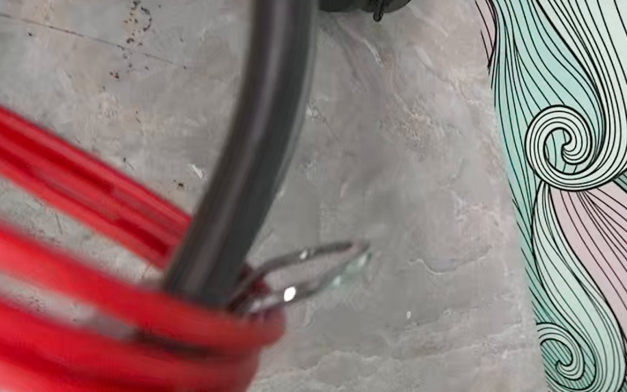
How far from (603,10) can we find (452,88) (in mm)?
198

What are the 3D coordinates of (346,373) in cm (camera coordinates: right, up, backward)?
(3.7, -16.9, -46.9)

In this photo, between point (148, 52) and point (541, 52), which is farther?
point (541, 52)

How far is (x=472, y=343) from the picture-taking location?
1.925 feet

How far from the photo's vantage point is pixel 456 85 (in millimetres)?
573

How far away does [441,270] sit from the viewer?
1.813ft

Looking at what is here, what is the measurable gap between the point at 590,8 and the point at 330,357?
482 mm

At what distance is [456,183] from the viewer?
57.1 centimetres

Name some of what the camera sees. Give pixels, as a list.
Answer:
- silver ring (309, 270)

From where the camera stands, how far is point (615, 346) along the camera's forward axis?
59.6cm

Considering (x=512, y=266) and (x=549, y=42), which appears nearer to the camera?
(x=549, y=42)

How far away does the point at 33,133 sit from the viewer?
3.74 inches

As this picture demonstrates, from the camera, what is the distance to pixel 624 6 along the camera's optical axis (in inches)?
18.63

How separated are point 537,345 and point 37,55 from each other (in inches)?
27.57

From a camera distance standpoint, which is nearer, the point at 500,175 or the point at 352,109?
the point at 352,109

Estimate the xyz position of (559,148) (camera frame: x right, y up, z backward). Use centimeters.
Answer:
(34.1, 6.3, -58.2)

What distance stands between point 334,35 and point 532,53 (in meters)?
0.292

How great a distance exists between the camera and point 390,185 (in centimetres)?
50.7
